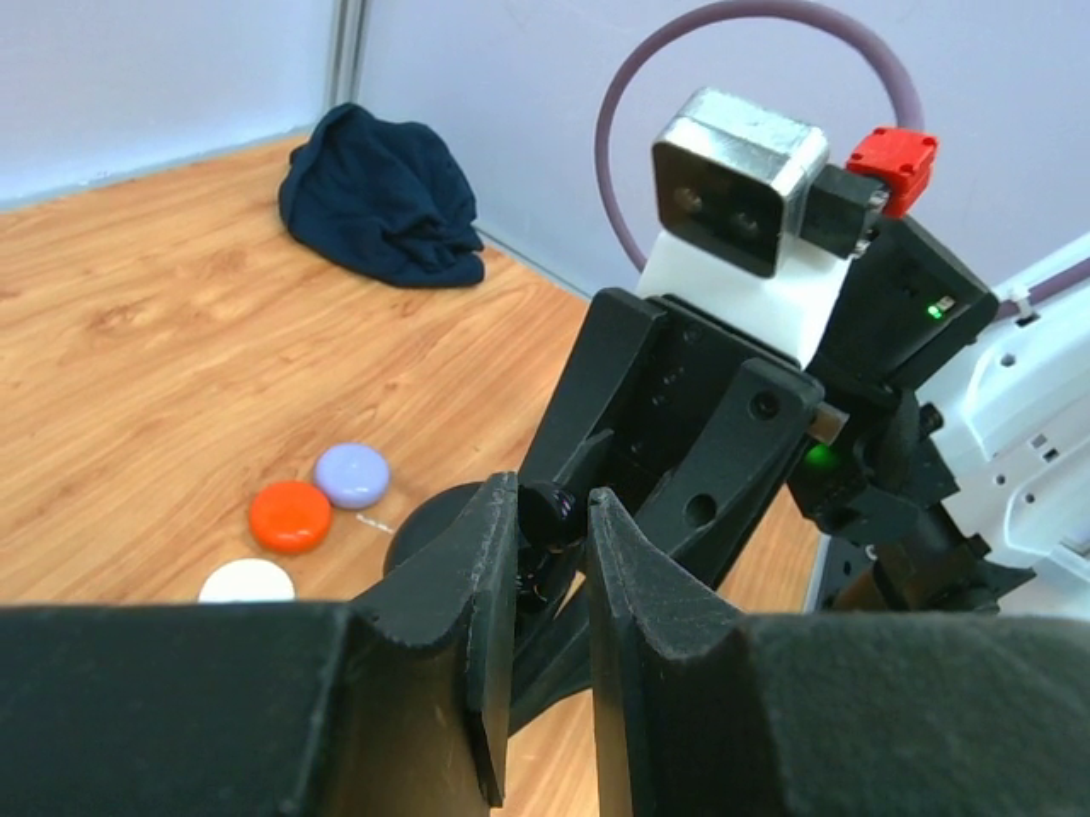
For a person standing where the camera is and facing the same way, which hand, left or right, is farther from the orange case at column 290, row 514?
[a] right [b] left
a
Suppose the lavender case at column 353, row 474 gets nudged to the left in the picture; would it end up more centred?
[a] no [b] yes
a
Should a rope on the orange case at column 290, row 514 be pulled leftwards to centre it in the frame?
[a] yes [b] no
b
